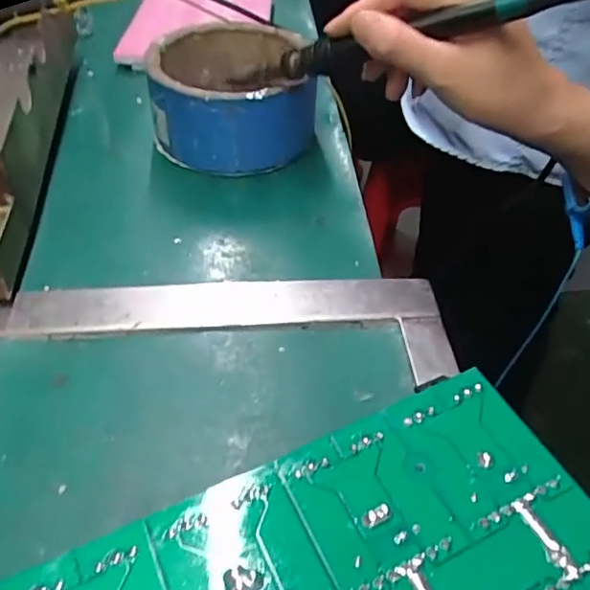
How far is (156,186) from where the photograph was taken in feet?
1.338

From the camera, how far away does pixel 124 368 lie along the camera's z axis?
297mm

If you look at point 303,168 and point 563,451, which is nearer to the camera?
point 303,168

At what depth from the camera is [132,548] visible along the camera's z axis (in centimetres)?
18.0

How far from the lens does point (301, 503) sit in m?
0.191

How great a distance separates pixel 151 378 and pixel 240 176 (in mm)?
175

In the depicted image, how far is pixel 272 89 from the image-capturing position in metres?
0.369

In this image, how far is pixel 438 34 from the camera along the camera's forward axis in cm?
29.6

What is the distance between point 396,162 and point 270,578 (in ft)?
3.076

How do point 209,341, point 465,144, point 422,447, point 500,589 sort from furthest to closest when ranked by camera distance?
point 465,144 > point 209,341 > point 422,447 > point 500,589

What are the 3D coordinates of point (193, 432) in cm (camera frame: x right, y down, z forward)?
(-4.9, 6.6, 27.3)

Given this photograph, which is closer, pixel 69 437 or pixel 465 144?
pixel 69 437

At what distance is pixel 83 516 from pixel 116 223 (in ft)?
0.652

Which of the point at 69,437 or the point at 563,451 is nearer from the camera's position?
the point at 69,437

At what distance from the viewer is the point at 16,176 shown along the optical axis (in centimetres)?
33.6

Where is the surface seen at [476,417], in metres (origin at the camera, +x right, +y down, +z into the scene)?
(0.068, 0.046, 0.213)

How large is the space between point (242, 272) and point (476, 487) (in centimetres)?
19.1

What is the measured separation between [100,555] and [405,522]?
0.098 meters

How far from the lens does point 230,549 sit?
180mm

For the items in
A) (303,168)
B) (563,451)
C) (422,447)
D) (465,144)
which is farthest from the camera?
(563,451)

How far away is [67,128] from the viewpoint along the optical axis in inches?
18.07

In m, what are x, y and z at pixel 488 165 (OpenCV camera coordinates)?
(0.178, -0.119, 0.521)

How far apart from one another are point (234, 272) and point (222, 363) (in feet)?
0.211
